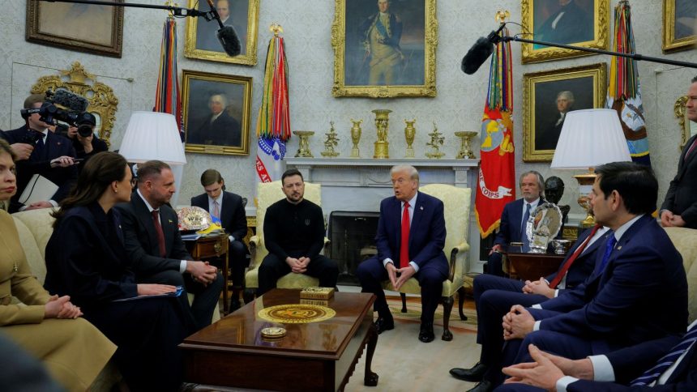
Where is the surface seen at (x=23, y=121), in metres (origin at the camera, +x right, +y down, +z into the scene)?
(-3.90, -0.89, 6.00)

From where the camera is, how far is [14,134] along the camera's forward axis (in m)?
3.95

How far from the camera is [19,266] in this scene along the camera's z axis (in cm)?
251

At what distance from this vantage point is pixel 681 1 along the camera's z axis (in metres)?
5.59

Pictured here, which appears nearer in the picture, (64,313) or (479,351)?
(64,313)

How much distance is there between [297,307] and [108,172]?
4.38ft

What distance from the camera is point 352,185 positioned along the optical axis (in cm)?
721

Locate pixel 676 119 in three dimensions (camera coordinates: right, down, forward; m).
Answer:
(3.72, -0.87, 5.66)

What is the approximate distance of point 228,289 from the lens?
6129 millimetres

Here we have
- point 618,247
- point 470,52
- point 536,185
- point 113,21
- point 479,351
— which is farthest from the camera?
point 113,21

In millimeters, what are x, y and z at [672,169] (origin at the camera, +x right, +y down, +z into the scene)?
(3673, -299, 5664)

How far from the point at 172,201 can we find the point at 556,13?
559cm

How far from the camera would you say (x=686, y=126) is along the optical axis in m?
5.53

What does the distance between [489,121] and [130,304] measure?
5.15m

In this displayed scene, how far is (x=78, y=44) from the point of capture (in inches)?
253

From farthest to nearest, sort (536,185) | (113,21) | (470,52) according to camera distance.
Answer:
1. (113,21)
2. (536,185)
3. (470,52)

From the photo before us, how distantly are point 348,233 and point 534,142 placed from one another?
285 centimetres

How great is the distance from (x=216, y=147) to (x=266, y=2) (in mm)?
2373

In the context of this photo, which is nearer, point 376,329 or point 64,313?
point 64,313

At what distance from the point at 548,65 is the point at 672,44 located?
145 cm

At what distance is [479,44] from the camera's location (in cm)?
292

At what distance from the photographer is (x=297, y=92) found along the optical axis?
25.1ft

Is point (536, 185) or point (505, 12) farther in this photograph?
point (505, 12)
